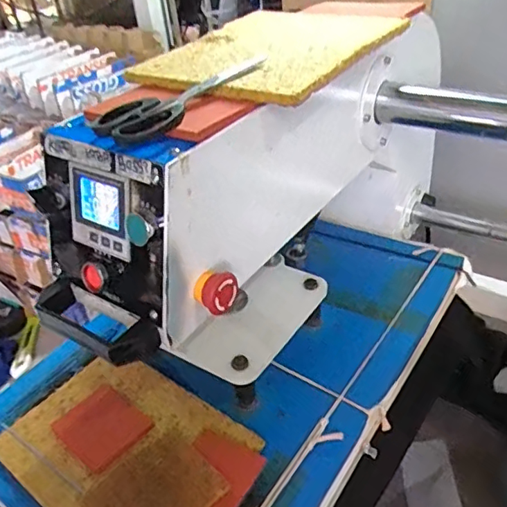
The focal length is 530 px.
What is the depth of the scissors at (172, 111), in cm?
48.3
